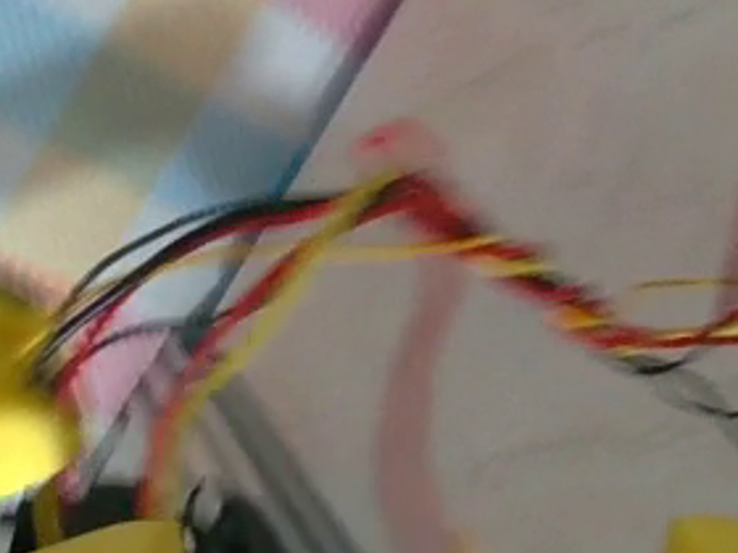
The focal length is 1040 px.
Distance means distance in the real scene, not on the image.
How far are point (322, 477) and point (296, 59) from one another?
344 millimetres

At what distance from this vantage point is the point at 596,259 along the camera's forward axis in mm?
488

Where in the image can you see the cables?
[596,317]

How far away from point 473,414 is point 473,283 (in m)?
0.076

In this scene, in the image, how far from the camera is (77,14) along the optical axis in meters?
0.713

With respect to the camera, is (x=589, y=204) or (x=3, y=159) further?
(x=3, y=159)

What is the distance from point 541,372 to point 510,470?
0.047 meters

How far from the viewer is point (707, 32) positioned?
0.488m

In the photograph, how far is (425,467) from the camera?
0.527 metres

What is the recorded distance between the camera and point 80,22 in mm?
715

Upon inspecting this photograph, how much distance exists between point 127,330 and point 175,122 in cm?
16.9

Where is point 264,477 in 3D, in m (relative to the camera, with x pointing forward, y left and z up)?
(0.636, 0.062, -0.119)

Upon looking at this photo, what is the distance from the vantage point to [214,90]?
77.3cm

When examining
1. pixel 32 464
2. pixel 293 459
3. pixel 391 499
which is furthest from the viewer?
pixel 293 459

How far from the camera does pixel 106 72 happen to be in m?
0.736

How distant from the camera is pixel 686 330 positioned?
43.0 centimetres

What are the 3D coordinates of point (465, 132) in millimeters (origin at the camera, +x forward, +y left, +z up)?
(620, -58, 87)

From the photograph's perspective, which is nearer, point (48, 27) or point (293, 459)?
point (293, 459)
